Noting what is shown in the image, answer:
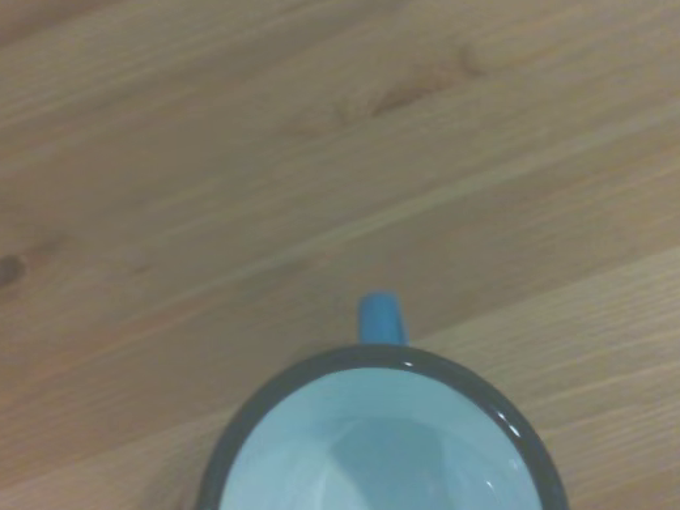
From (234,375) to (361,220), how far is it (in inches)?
3.03

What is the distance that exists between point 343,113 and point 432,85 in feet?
0.124

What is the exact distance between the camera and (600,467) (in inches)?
10.63

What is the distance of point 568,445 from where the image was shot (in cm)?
27.4

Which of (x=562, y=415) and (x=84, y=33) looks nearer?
(x=562, y=415)

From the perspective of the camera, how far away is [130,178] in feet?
1.104

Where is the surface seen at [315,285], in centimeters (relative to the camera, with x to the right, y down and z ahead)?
(-0.9, 1.2, 30.7)

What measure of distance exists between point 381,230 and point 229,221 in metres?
0.062

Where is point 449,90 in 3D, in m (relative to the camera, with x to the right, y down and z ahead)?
(0.044, -0.067, 0.327)

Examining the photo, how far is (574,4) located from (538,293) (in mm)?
125

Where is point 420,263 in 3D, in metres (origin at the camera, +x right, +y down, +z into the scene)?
(0.030, 0.003, 0.304)

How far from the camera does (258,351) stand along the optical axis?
30.2 centimetres

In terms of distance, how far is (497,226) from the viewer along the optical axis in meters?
0.304

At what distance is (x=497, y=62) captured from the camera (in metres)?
0.327

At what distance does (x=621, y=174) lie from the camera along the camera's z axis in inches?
11.92

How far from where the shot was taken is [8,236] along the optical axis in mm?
336

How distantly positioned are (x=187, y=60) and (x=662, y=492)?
0.823 ft

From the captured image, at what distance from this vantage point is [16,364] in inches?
12.41

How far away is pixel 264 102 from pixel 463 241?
105mm
